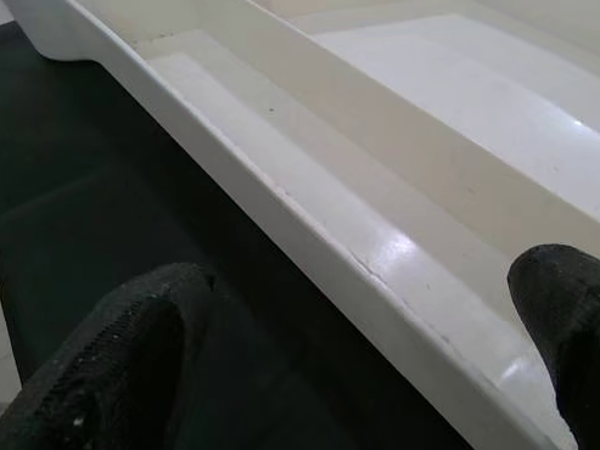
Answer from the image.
Measured in 3D, the distance from the spot at pixel (x=33, y=393) to the spot at pixel (x=530, y=46) is 0.25 meters.
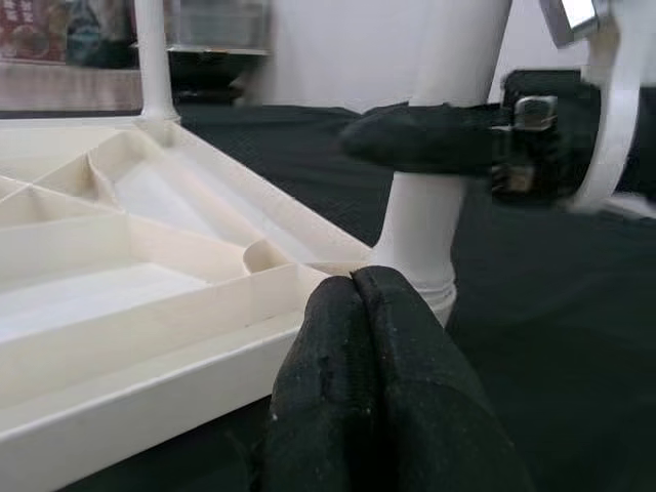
Measured in 3D, the distance from the spot at pixel (x=619, y=267) to the spot at pixel (x=581, y=295) is 0.09 meters.
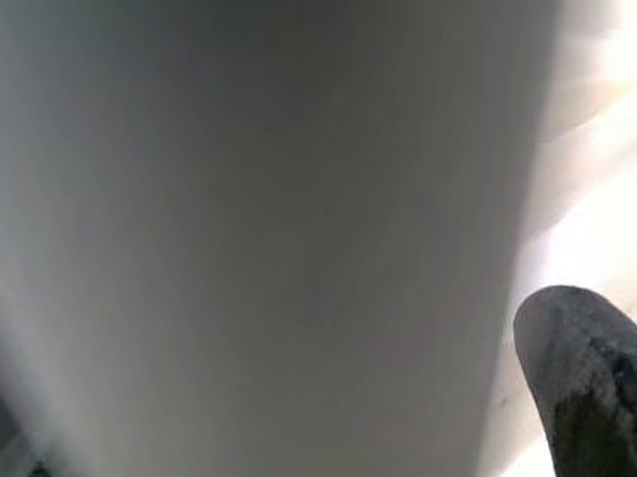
Measured in 3D, the distance from the spot at pixel (x=244, y=178) to the spot at pixel (x=541, y=376) is 0.06 meters.
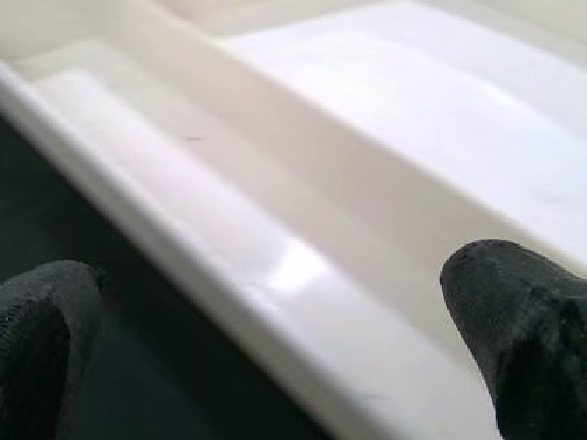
Measured in 3D, the distance from the spot at pixel (x=183, y=396) to the spot at pixel (x=583, y=299) is 0.10 meters.
